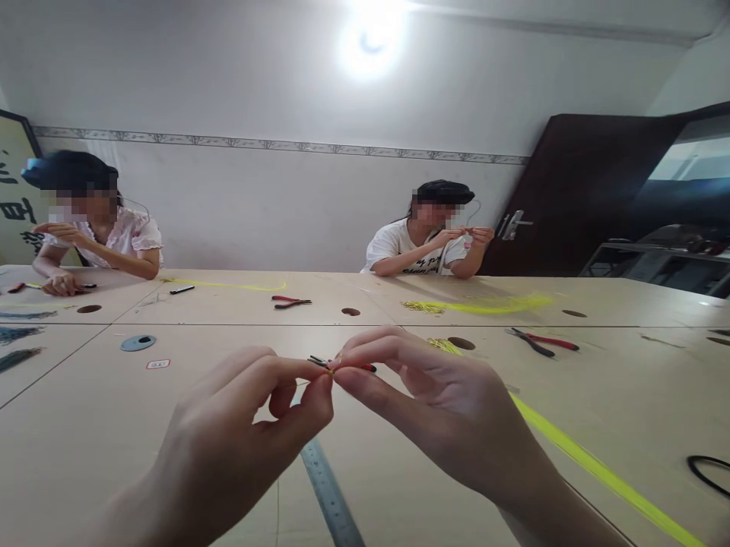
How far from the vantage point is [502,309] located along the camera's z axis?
0.948 meters

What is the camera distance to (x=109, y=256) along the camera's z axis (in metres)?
0.558

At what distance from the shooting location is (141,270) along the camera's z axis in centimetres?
65.3

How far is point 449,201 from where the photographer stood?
1165mm

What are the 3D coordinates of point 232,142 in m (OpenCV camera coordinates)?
(-0.912, -1.245, 1.515)

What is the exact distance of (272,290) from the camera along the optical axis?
777mm

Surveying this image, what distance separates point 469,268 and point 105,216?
4.657 feet

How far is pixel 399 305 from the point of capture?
2.749 feet

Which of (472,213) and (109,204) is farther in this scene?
(472,213)

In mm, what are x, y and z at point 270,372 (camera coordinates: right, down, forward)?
(-43, 62, 105)

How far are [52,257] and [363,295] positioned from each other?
1.214 meters

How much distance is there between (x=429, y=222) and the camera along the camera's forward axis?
1.174m

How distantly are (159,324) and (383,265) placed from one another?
2.914 ft

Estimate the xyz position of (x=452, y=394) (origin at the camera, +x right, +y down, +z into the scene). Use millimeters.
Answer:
(39, 78, 136)

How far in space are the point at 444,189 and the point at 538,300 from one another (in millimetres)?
654

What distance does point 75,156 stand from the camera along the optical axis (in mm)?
482

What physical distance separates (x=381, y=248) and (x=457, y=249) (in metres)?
0.372

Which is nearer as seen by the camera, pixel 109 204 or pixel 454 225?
pixel 109 204

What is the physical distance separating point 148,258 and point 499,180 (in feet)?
8.613

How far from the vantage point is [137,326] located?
0.437 m
